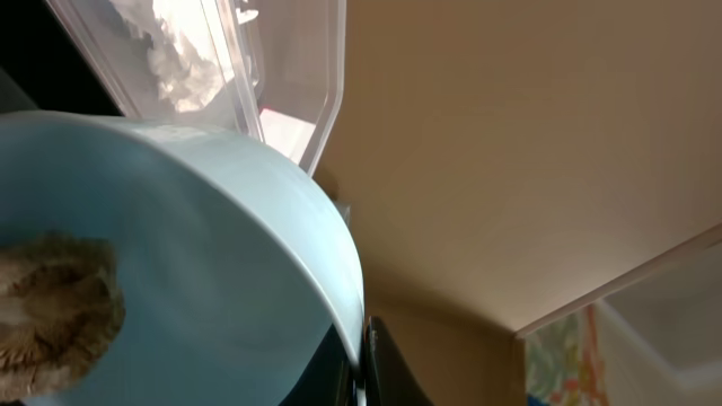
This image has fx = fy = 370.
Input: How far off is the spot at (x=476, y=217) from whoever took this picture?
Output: 790 millimetres.
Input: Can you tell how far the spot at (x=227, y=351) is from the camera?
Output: 130 millimetres.
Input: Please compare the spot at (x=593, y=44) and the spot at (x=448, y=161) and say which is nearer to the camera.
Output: The spot at (x=593, y=44).
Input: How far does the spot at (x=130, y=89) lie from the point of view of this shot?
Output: 215 millimetres.
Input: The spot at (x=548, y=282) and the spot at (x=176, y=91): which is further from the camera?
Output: The spot at (x=548, y=282).
